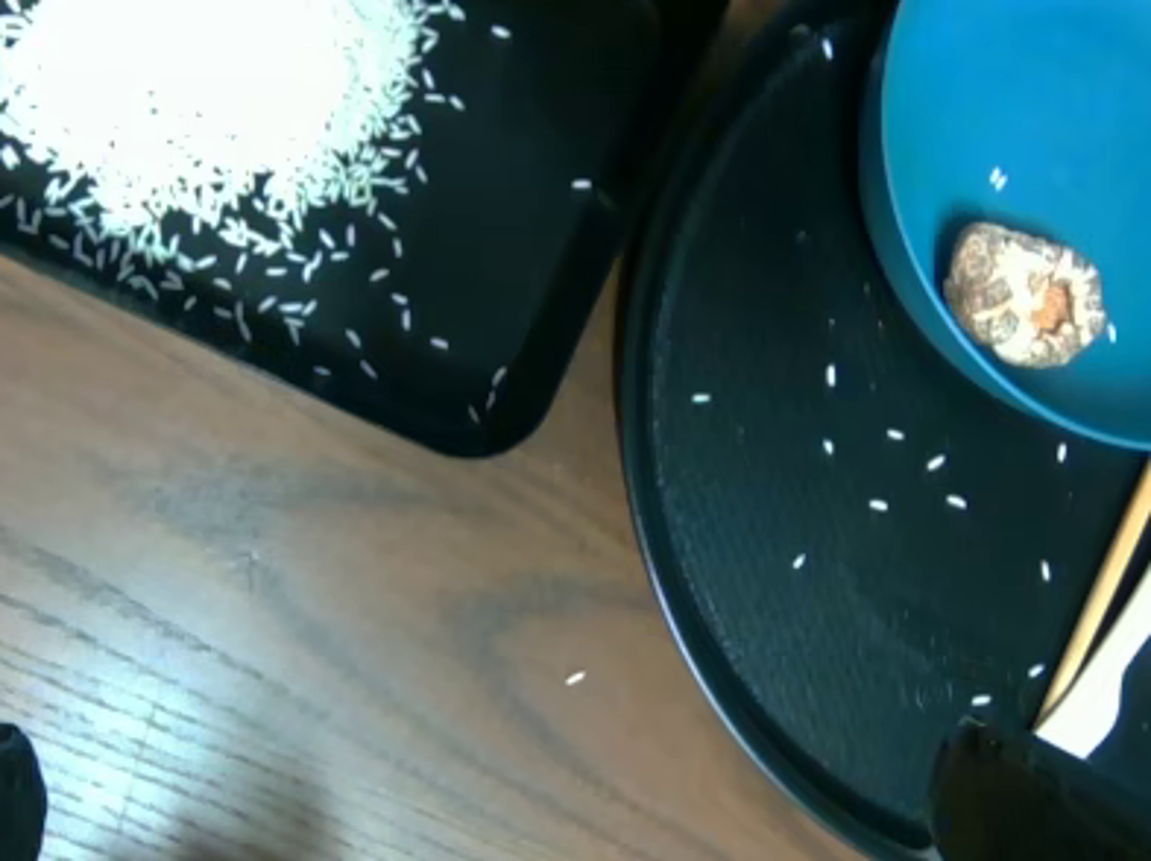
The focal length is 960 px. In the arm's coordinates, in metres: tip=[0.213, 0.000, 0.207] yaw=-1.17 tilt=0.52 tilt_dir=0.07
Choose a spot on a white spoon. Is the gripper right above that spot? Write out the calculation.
White spoon: pixel (1079, 724)
Going straight down, the gripper lands at: (365, 557)
Error right in the picture ≈ 0.257 m
Error up in the picture ≈ -0.061 m
Picture right, in the arm's axes = (cos(yaw), sin(yaw)) = (cos(-1.17), sin(-1.17)) = (0.390, -0.921)
Picture up, in the arm's axes = (-sin(yaw), cos(yaw)) = (0.921, 0.390)
Move = error right × picture right + error up × picture up = 0.257 × (0.390, -0.921) + (-0.061) × (0.921, 0.390) = (0.044, -0.260) m
New position = tip + move = (0.213, 0.000) + (0.044, -0.260) = (0.257, -0.260) m
Distance to move = √(0.044² + (-0.260)²) = 0.264 m
Lined up (within 0.02 m)? 0.264 ≥ 0.02, so no
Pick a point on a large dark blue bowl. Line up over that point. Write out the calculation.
Large dark blue bowl: pixel (1149, 57)
Going straight down, the gripper lands at: (365, 557)
Error right in the picture ≈ 0.283 m
Error up in the picture ≈ 0.184 m
Picture right, in the arm's axes = (cos(yaw), sin(yaw)) = (cos(-1.17), sin(-1.17)) = (0.390, -0.921)
Picture up, in the arm's axes = (-sin(yaw), cos(yaw)) = (0.921, 0.390)
Move = error right × picture right + error up × picture up = 0.283 × (0.390, -0.921) + 0.184 × (0.921, 0.390) = (0.280, -0.189) m
New position = tip + move = (0.213, 0.000) + (0.280, -0.189) = (0.493, -0.189) m
Distance to move = √(0.280² + (-0.189)²) = 0.338 m
Lined up to begin with (within 0.02 m)? 0.338 ≥ 0.02, so no
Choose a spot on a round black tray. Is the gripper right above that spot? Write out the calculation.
Round black tray: pixel (865, 619)
Going straight down, the gripper lands at: (365, 557)
Error right in the picture ≈ 0.175 m
Error up in the picture ≈ -0.022 m
Picture right, in the arm's axes = (cos(yaw), sin(yaw)) = (cos(-1.17), sin(-1.17)) = (0.390, -0.921)
Picture up, in the arm's axes = (-sin(yaw), cos(yaw)) = (0.921, 0.390)
Move = error right × picture right + error up × picture up = 0.175 × (0.390, -0.921) + (-0.022) × (0.921, 0.390) = (0.048, -0.170) m
New position = tip + move = (0.213, 0.000) + (0.048, -0.170) = (0.261, -0.170) m
Distance to move = √(0.048² + (-0.170)²) = 0.177 m
Lined up (within 0.02 m)? 0.177 ≥ 0.02, so no
